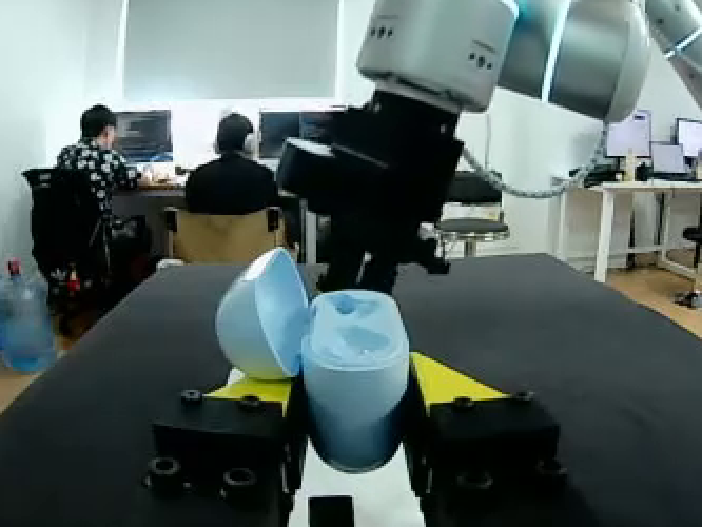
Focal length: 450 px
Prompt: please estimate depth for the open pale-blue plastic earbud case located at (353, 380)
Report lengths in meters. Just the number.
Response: 0.097

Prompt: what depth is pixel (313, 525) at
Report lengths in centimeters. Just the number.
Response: 18.1

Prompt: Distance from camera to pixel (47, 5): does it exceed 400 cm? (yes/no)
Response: No.

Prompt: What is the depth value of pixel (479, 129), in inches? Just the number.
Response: 113.6

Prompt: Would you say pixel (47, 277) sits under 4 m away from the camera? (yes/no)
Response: Yes.

